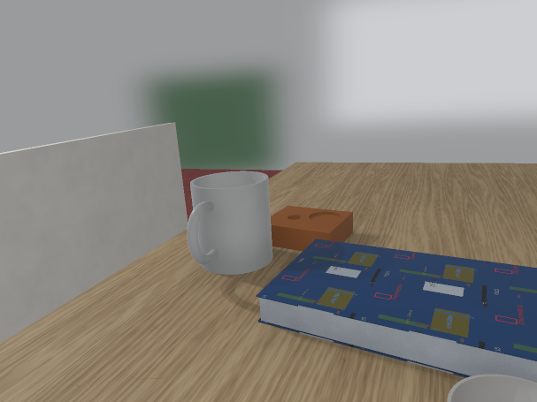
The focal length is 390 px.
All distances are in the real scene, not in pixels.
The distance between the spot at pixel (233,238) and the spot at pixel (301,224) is 3.7 in.
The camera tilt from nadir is 74 degrees.
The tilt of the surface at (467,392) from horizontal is 56 degrees.
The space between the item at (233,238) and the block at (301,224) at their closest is 0.2 in.
